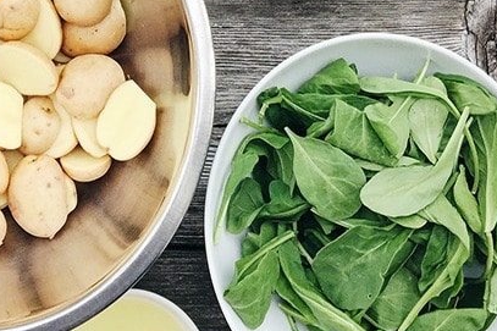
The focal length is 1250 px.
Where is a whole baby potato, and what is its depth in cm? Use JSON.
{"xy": [38, 196], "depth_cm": 70.1}
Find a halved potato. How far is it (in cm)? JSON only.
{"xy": [127, 121], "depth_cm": 71.1}
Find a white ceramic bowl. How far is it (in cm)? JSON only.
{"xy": [404, 65], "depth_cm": 73.9}
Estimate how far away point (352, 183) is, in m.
0.698
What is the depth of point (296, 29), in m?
0.797
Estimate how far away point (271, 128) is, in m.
0.729
